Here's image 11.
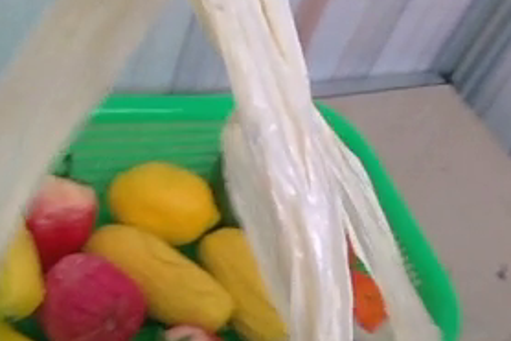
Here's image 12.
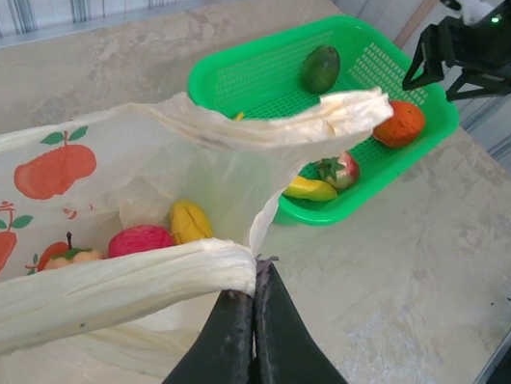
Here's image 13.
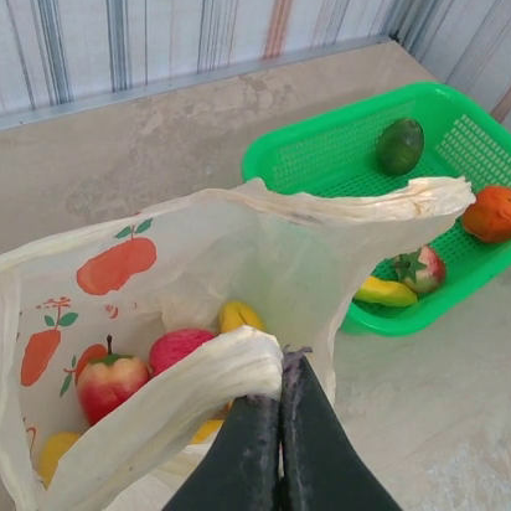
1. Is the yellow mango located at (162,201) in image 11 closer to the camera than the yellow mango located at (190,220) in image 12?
No
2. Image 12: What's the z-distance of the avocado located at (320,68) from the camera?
Approx. 59.8 centimetres
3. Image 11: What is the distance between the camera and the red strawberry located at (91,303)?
Approx. 46.2 centimetres
